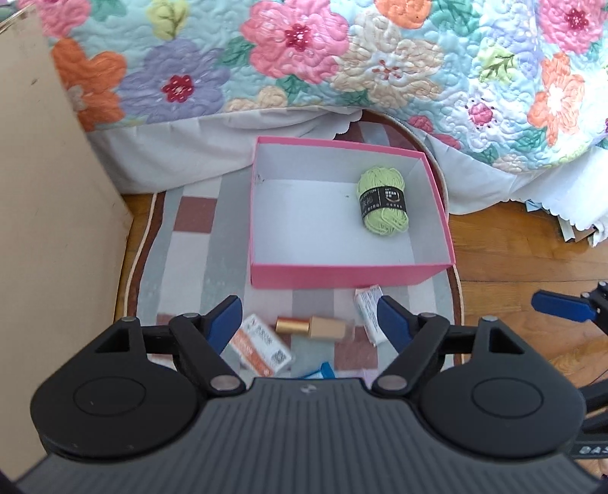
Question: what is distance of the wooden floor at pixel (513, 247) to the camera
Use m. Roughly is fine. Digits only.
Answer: 0.55

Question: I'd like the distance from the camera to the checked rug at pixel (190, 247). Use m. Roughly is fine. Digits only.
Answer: 0.42

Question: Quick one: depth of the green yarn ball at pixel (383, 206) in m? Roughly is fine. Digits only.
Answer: 0.42

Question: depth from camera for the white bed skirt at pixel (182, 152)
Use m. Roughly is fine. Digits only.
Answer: 0.41

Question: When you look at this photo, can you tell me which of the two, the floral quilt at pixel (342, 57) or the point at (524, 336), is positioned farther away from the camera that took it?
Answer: point at (524, 336)

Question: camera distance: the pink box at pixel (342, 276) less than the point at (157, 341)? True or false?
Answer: false

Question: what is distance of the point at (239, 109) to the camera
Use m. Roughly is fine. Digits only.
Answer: 0.41

